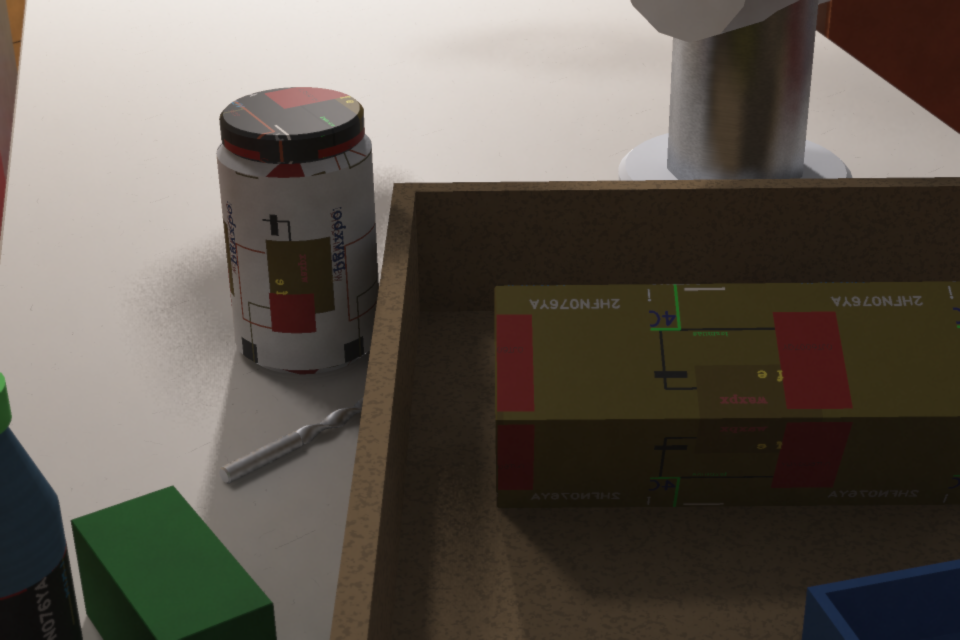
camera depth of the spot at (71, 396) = 787 millimetres
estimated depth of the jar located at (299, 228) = 758 millimetres
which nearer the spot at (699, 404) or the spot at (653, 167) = the spot at (699, 404)
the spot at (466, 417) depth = 758 millimetres
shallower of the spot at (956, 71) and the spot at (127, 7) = the spot at (127, 7)
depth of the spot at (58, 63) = 1250 millimetres
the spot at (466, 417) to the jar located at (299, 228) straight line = 123 millimetres
